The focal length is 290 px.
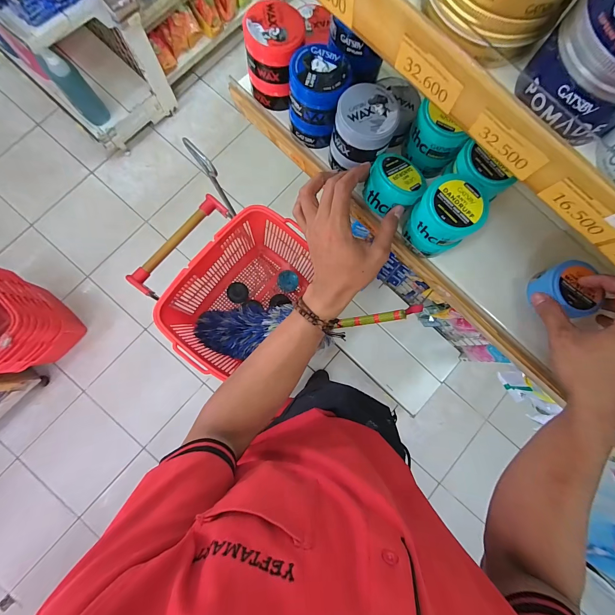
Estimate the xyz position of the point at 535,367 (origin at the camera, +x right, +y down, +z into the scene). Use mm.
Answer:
(284, 76, 354)

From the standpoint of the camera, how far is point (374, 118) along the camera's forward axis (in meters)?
0.32

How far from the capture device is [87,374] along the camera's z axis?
5.022ft

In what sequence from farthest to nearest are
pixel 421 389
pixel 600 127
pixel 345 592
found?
pixel 421 389
pixel 345 592
pixel 600 127

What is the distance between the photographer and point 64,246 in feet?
5.37

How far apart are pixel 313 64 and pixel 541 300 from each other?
14.57 inches

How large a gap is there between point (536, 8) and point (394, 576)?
357 mm

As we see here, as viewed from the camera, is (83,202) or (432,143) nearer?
(432,143)

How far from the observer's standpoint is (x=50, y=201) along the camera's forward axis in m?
1.66

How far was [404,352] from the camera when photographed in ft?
4.59

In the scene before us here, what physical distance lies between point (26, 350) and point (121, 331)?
0.40m

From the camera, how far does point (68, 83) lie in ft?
4.49

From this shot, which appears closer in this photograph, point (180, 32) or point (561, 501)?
point (561, 501)

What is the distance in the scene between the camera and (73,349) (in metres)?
1.51

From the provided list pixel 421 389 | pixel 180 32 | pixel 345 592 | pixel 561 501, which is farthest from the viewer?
pixel 180 32

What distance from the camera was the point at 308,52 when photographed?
0.34 meters

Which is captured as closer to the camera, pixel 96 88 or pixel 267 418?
pixel 267 418

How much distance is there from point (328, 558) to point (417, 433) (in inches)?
59.46

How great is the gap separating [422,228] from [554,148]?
0.16 meters

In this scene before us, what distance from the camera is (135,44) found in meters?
1.34

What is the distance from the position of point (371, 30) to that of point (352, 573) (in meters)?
0.39

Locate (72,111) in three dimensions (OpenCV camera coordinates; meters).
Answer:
(-1.249, -1.040, 1.636)

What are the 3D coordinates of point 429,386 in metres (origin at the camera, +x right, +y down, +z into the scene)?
(0.597, 0.392, 1.397)
